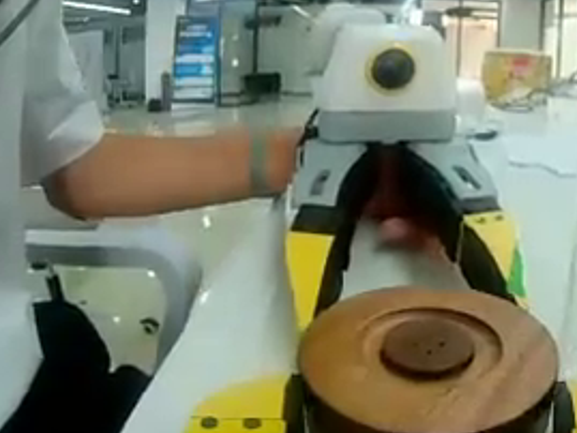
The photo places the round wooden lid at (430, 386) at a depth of 3.9 in.
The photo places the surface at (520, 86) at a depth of 48.5 in.
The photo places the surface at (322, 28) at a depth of 8.9 in.
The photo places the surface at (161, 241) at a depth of 18.4 in.
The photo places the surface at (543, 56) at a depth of 47.4 in.
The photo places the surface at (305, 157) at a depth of 9.1 in.
